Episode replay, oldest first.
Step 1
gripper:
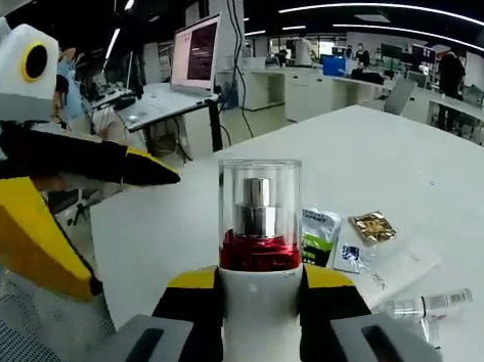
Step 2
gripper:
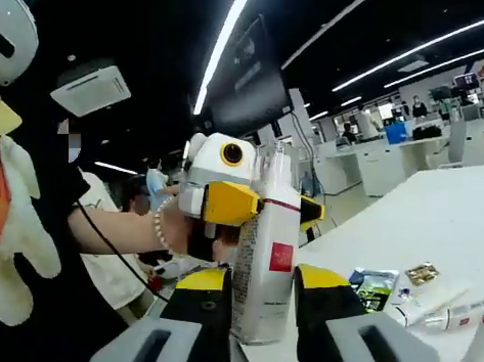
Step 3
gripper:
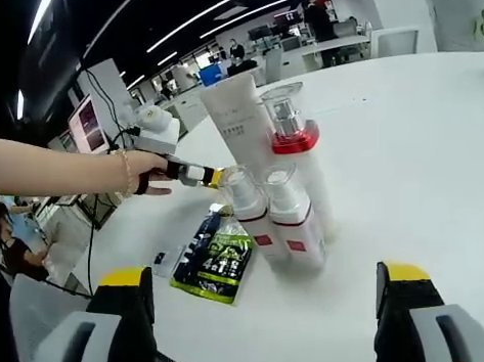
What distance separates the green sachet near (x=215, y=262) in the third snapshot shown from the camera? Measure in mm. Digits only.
269

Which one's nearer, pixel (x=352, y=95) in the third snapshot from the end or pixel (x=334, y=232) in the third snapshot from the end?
pixel (x=334, y=232) in the third snapshot from the end

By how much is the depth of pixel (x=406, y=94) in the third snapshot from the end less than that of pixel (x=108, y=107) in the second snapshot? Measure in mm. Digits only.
1794

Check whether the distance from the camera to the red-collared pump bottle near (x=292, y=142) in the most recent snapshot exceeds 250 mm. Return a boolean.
False

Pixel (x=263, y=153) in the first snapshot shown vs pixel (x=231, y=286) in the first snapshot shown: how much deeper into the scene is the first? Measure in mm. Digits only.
451

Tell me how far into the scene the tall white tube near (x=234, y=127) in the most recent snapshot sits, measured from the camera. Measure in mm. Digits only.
201

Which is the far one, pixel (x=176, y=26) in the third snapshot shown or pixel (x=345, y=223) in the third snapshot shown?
pixel (x=176, y=26) in the third snapshot shown

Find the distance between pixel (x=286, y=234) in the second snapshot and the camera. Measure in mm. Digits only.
104

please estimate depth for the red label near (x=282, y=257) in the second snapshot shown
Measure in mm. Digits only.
100

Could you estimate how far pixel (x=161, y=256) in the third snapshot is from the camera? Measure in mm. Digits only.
333

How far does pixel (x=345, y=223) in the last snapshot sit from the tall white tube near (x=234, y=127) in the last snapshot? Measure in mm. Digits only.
167

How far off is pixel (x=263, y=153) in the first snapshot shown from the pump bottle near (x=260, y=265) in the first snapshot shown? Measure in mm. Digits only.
467

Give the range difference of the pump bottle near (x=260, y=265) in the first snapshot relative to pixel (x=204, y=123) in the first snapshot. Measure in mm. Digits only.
-2183

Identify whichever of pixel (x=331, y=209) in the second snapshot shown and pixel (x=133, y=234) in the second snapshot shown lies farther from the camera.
pixel (x=331, y=209) in the second snapshot shown

